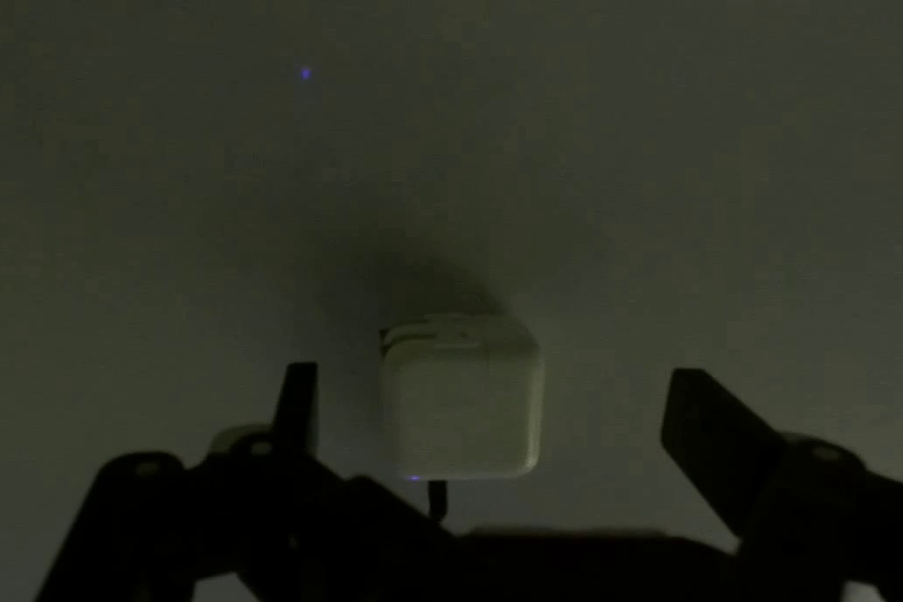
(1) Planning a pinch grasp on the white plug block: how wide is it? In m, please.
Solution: 0.044
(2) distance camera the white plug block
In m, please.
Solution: 0.173
